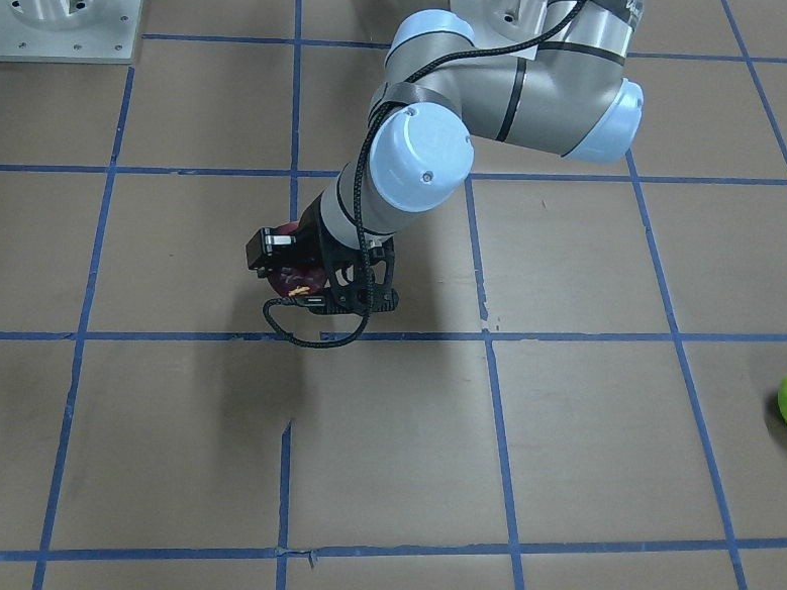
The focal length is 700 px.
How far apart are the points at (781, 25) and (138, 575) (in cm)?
123.8
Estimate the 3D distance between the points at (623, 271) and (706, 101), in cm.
35.0
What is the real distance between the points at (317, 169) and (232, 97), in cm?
17.7
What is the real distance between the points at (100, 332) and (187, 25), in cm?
51.3
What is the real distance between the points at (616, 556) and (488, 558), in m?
0.137
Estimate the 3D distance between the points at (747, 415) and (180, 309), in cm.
68.9
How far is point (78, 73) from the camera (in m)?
1.041
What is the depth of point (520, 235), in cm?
94.0
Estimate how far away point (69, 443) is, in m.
0.777
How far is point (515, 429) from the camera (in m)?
0.809
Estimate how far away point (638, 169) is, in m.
1.000
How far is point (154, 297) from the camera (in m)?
0.870
